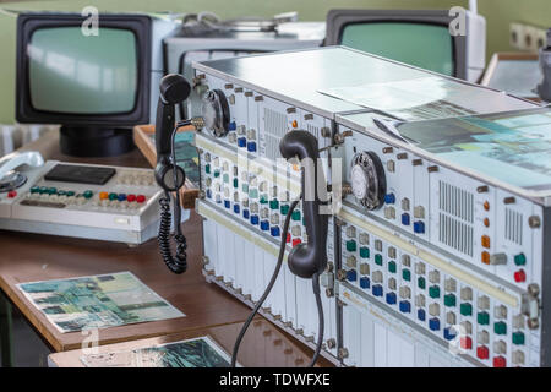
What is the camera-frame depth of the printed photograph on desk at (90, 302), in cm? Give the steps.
Edge pixels: (17, 284), (184, 316)
Real size across the line of sight ≈ 35.4 cm
Size in pixels = √((184 - 17)² + (316 - 284)²) = 170 px
Focal length ≈ 1000 px
Depth = focal length × real size / size in pixels = 1000 × 35.4 / 170 = 208.2 cm
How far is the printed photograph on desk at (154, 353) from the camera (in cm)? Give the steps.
Edge pixels: (80, 356), (228, 356)
Real size across the line of sight ≈ 26.3 cm
Size in pixels = 228 - 80 = 148 px
Depth = focal length × real size / size in pixels = 1000 × 26.3 / 148 = 177.7 cm
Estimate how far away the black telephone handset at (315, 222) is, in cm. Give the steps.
Edge pixels: (299, 129), (310, 278)
Real size across the line of sight ≈ 23.9 cm
Size in pixels = √((310 - 299)² + (278 - 129)²) = 149 px
Depth = focal length × real size / size in pixels = 1000 × 23.9 / 149 = 160.4 cm
